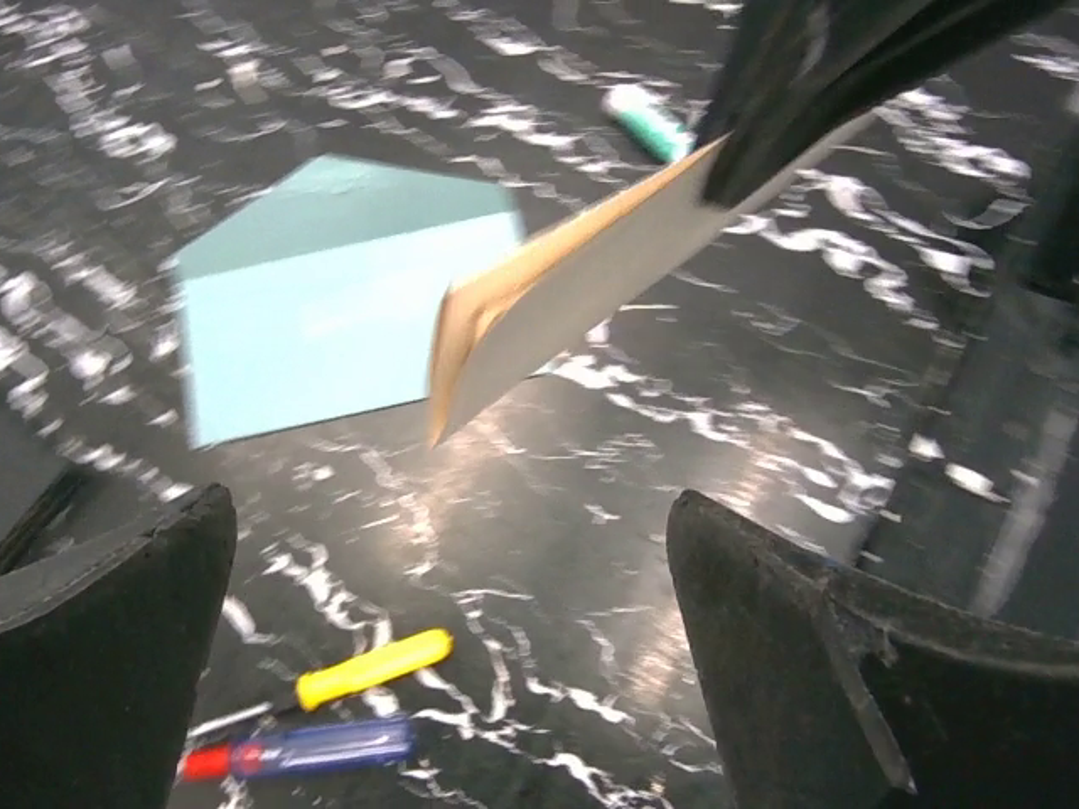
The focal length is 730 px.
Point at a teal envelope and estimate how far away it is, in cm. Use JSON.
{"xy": [312, 278], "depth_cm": 46.1}
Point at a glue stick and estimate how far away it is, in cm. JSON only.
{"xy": [660, 133], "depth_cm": 46.3}
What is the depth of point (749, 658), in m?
0.107
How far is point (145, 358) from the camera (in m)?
0.454
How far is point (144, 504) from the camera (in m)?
0.430
